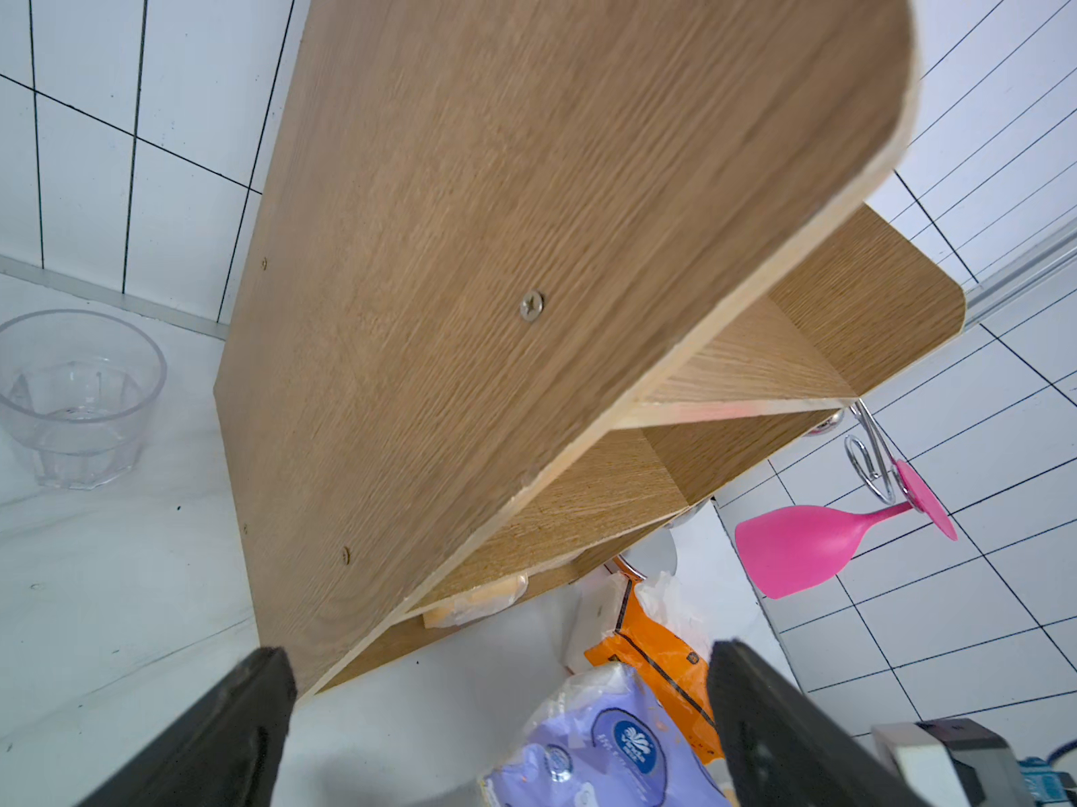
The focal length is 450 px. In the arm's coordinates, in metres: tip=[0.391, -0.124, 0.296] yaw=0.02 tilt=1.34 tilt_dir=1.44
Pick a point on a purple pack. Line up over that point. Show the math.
Purple pack: pixel (606, 752)
Going straight down, the gripper lands: below the picture
Offset right in the picture ≈ 0.151 m
Offset up in the picture ≈ 0.022 m
Picture right, in the arm's axes = (cos(yaw), sin(yaw)) = (cos(0.02), sin(0.02)) = (1.000, 0.020)
Picture up, in the arm's axes = (-sin(yaw), cos(yaw)) = (-0.020, 1.000)
Move = offset right * picture right + offset up * picture up = 0.151 * (1.000, 0.020) + 0.022 * (-0.020, 1.000) = (0.151, 0.025) m
Goal = tip + move = (0.391, -0.124) + (0.151, 0.025) = (0.542, -0.099) m
Distance to move = sqrt(0.151^2 + 0.025^2) = 0.153 m
Lined up to begin with (within 0.02 m)? 0.153 >= 0.02, so no
